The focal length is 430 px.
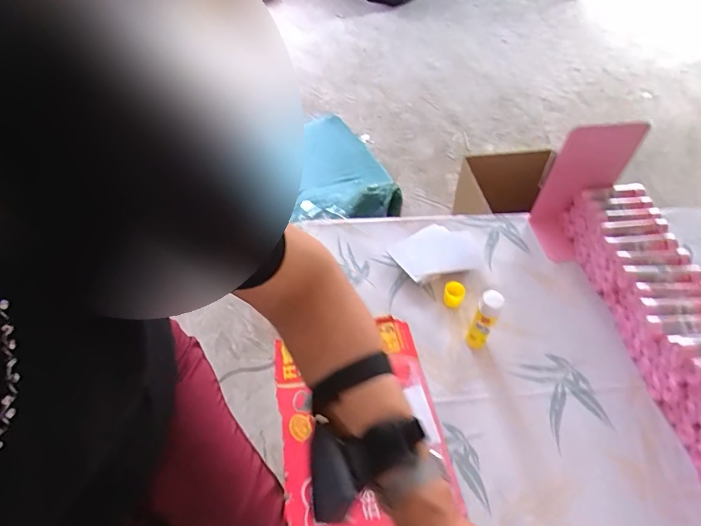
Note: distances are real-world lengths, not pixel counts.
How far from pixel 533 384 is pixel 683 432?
0.184 meters

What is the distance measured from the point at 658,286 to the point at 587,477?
293 mm

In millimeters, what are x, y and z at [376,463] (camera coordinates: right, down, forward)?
(19, 150, 322)

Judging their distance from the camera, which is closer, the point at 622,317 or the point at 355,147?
the point at 622,317

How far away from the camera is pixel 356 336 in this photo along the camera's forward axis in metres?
0.377

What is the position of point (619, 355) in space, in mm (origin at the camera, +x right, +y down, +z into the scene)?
(399, 137, 641)

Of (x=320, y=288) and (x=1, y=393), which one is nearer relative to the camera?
(x=1, y=393)

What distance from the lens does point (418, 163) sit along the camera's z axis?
178.4cm

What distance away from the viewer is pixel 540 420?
0.579 m

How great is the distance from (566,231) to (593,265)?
0.095 m

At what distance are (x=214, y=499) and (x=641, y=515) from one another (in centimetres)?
50.7

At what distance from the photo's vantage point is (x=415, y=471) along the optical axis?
30.9 centimetres

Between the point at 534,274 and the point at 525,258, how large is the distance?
0.114ft

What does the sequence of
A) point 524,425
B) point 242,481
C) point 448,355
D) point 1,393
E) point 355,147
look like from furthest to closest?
point 355,147 → point 448,355 → point 524,425 → point 242,481 → point 1,393

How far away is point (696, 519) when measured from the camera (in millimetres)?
508

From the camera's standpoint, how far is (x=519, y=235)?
791 millimetres

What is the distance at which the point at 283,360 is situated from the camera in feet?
2.030

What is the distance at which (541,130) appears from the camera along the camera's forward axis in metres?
1.919

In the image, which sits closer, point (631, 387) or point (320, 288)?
point (320, 288)

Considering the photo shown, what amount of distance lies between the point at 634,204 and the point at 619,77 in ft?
6.190

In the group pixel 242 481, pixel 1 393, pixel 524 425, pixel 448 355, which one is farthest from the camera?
pixel 448 355

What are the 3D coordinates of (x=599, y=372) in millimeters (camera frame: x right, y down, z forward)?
(357, 157, 620)

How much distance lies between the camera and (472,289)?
0.721 metres
